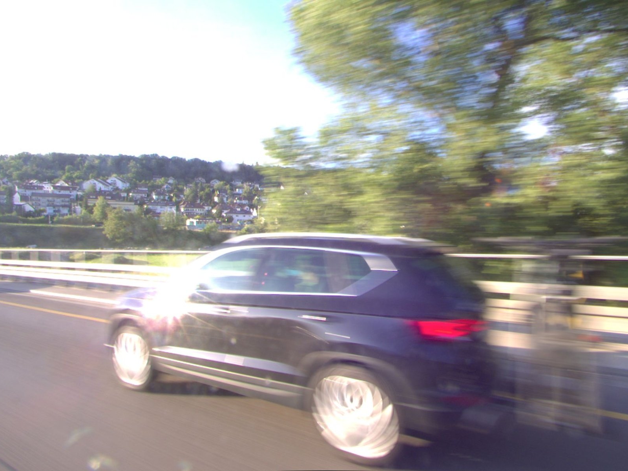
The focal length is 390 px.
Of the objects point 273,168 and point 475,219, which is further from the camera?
point 273,168

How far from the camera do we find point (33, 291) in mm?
12768

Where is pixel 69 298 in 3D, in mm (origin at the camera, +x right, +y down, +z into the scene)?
(-6902, 1724, 11071)

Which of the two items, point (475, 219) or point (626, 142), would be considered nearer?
point (475, 219)

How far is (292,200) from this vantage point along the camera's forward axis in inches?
775

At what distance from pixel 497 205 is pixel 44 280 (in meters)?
18.1

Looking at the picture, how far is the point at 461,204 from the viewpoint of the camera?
19.4 meters

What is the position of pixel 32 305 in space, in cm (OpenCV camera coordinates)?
(-703, 169, 983)

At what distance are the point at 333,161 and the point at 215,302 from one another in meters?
15.6

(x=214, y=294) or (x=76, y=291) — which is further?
(x=76, y=291)

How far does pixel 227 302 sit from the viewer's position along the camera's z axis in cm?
328

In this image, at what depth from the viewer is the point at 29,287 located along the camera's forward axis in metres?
13.3

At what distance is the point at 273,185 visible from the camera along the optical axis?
1864 centimetres

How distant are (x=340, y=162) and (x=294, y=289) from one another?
613 inches

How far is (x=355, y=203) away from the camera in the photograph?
17.6m

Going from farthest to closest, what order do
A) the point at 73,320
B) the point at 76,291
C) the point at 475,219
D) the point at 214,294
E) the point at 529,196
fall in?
the point at 475,219
the point at 529,196
the point at 76,291
the point at 73,320
the point at 214,294

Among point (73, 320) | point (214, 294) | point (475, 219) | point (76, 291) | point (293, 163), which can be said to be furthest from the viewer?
point (293, 163)

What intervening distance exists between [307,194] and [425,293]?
16829 mm

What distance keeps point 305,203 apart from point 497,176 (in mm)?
9152

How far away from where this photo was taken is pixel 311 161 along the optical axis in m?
18.4

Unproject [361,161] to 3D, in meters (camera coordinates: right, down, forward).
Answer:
(2.70, -4.02, 21.72)

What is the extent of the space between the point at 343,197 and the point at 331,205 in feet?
4.08

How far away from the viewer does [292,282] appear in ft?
10.1
